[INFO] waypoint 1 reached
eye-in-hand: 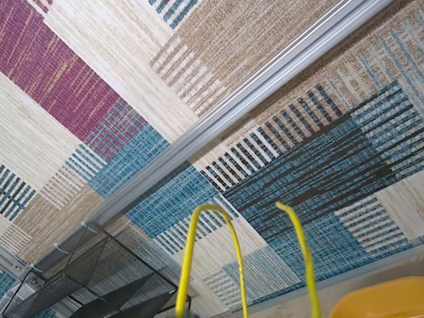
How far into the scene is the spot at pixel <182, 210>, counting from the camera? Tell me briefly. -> Its depth is about 63.9 centimeters.
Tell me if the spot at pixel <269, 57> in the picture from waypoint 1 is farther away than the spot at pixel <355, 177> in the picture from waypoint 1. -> no
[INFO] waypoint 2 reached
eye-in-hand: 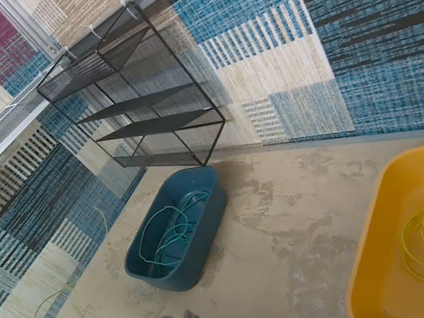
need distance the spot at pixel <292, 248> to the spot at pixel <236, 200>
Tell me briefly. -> I'd say 17.2 centimeters.
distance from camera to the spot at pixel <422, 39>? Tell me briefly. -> Estimated at 44.9 centimeters.
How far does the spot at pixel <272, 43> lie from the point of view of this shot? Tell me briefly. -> Maybe 54.5 centimeters.
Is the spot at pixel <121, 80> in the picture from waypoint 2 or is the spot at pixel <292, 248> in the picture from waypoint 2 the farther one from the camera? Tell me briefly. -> The spot at pixel <121, 80> in the picture from waypoint 2.
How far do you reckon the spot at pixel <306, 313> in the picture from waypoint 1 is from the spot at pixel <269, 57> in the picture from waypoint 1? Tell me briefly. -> They're about 44.3 centimeters apart.
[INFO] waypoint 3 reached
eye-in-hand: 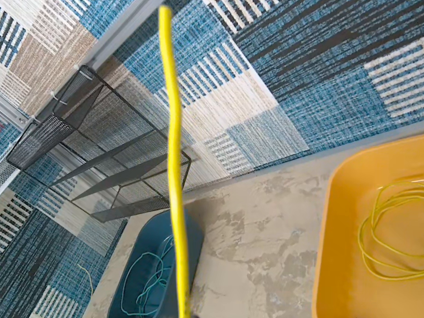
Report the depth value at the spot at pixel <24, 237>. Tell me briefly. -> 77.9 centimeters, roughly.
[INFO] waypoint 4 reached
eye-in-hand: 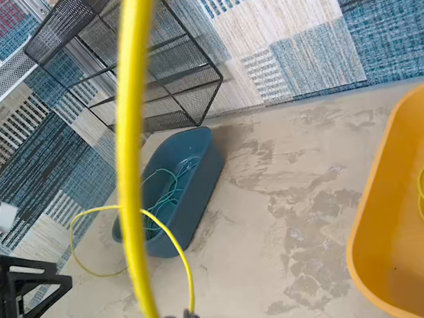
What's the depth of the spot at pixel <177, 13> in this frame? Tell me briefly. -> 60.4 centimeters from the camera.
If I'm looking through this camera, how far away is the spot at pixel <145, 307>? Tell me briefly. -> Its depth is about 6.3 centimeters.
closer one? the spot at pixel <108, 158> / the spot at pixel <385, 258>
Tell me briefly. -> The spot at pixel <385, 258>, by the look of it.
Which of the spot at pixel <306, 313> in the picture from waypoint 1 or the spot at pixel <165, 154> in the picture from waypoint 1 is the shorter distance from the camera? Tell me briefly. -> The spot at pixel <165, 154> in the picture from waypoint 1, by the look of it.
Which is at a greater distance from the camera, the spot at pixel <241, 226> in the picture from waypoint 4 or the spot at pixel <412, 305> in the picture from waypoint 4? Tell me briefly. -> The spot at pixel <241, 226> in the picture from waypoint 4 is deeper.
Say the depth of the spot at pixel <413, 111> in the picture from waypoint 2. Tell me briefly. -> It's roughly 52.8 centimeters from the lens.
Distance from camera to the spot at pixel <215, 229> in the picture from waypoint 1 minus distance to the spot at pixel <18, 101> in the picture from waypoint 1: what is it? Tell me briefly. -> By about 11.1 centimeters.
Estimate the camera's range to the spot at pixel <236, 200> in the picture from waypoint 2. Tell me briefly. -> Close to 64.0 centimeters.
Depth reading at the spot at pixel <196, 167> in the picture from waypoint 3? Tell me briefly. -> Roughly 77.0 centimeters.
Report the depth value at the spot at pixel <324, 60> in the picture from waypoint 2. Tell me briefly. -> I'd say 52.9 centimeters.
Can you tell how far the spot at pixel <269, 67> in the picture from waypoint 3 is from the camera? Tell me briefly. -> Approximately 53.1 centimeters.
